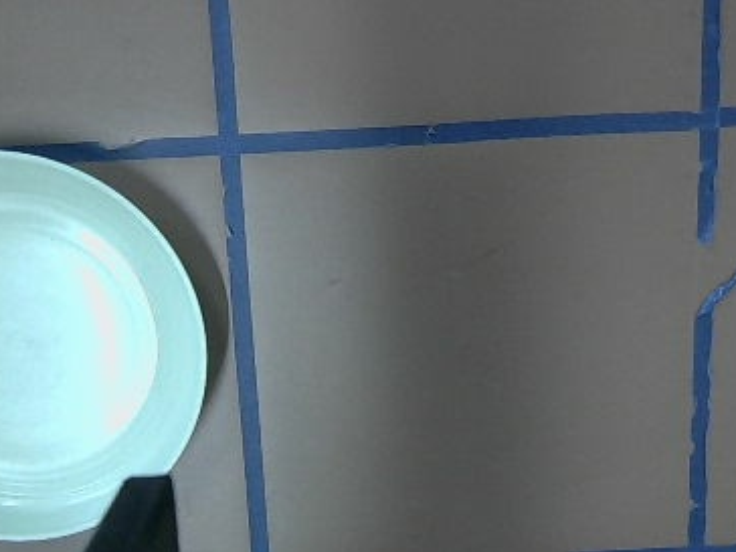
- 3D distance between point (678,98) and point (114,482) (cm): 34.3
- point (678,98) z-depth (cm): 46.0
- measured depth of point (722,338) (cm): 48.8
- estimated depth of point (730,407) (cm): 49.7
